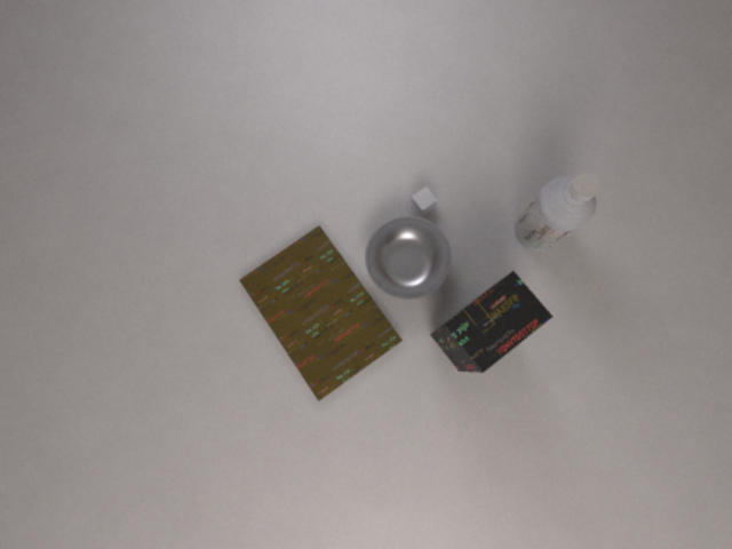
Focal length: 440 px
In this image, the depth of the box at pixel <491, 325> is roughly 49 centimeters.
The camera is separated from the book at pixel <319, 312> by 66 centimeters.
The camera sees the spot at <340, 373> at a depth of 64 centimeters.
